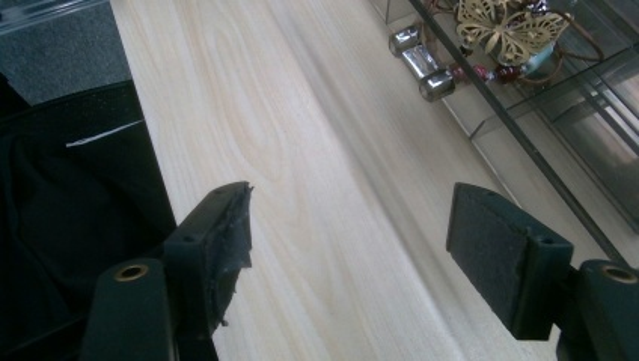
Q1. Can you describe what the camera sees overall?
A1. Two dark gripper jaws reach in from the lower left and lower right over a pale wood-grain surface. A clear container holding decorative jewellery-like items sits at the upper right. Dark fabric and a patch of grey floor or carpet show on the left.

Q2. Find the depth of the point at [51, 325]. (Unit: inches) Round it.
A2. Approx. 9 inches.

Q3. Is the point at [418, 62] at less than 9 inches from the camera? Return a boolean.
A3. True

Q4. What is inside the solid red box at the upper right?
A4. The box is clear, not red; it holds jewellery-like ornaments.

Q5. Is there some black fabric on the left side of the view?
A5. Yes, there is.

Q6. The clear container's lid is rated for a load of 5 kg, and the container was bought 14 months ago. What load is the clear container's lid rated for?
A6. 5 kg

